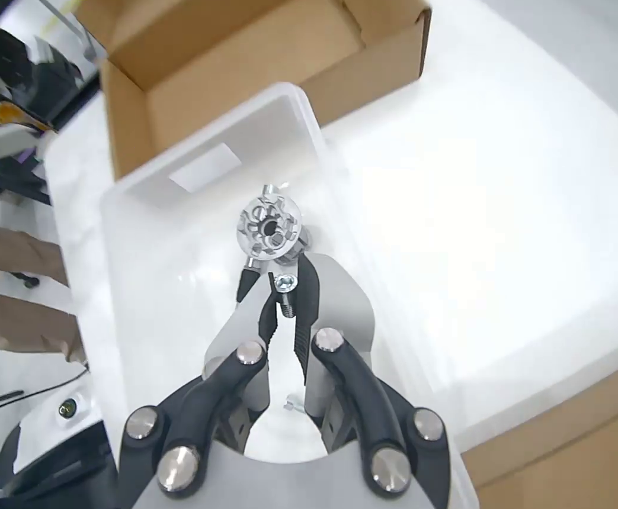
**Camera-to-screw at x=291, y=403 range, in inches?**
Roughly 10.0 inches from the viewpoint.

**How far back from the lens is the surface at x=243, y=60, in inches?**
Around 14.4 inches.

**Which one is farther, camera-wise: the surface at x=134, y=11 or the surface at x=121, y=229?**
It would be the surface at x=134, y=11.

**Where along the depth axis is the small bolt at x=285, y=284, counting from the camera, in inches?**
It's roughly 4.8 inches from the lens.

